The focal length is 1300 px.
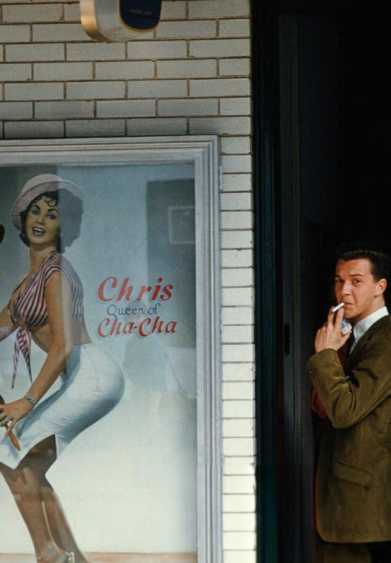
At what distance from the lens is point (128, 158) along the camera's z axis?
520 cm

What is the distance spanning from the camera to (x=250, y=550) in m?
5.11

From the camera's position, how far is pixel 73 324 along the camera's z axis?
5.28m

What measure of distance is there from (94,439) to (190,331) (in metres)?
0.59

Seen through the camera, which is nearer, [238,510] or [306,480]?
[238,510]

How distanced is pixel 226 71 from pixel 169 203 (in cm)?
57

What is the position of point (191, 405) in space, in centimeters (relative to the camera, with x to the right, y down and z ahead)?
(-2, 49, 519)

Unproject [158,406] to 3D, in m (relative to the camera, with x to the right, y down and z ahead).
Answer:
(-0.15, 0.50, 5.21)

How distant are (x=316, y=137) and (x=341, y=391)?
6.80 ft

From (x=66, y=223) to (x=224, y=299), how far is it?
0.72 m

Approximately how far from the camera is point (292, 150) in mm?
6040

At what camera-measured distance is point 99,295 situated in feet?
17.2

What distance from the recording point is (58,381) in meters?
5.28

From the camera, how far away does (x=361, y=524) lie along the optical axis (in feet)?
16.9

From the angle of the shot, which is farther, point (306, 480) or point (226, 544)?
point (306, 480)

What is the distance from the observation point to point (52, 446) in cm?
529

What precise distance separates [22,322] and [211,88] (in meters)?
1.22

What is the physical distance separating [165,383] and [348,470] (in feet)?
2.67

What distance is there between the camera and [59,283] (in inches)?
208

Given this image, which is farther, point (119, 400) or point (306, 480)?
point (306, 480)

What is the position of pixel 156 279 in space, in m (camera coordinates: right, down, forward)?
(-0.16, -0.01, 5.23)
